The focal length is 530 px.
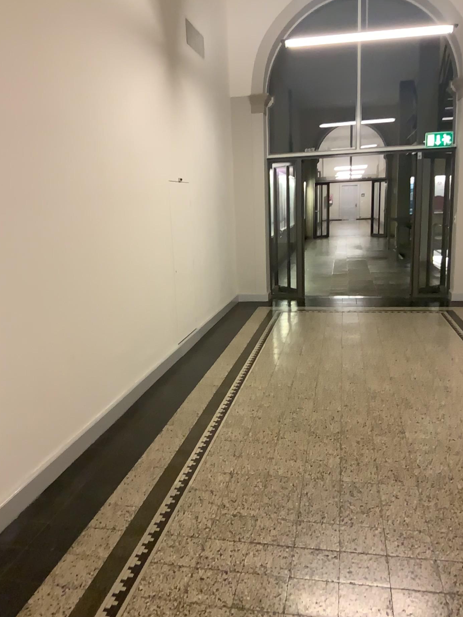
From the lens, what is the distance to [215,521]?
257cm

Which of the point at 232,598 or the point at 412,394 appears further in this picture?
the point at 412,394

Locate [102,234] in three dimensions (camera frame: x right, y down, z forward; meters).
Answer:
(-0.89, -0.51, 3.67)

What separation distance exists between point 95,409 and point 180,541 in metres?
1.41

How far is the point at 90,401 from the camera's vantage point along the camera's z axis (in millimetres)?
3516

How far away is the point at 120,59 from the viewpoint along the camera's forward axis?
13.0 ft

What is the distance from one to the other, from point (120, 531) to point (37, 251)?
1501 millimetres

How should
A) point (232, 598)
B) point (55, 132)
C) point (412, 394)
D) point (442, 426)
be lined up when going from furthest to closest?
point (412, 394), point (442, 426), point (55, 132), point (232, 598)

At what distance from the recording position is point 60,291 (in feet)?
10.2

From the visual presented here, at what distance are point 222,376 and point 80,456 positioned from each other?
5.40 feet

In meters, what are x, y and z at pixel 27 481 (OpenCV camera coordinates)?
(-1.06, 0.90, 2.76)

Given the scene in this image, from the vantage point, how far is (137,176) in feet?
14.3

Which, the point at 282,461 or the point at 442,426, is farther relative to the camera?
the point at 442,426

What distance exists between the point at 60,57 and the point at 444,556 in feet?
10.7

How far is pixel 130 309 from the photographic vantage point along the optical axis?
4.19m

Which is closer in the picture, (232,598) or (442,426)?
(232,598)

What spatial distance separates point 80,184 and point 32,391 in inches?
52.1

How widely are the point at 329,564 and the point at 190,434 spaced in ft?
4.88

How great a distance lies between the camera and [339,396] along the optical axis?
13.5ft

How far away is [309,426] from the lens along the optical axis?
142 inches

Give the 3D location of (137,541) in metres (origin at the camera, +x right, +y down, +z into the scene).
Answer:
(-0.43, 1.07, 2.44)

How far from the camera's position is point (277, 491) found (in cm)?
281

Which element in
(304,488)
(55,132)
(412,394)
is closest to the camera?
(304,488)
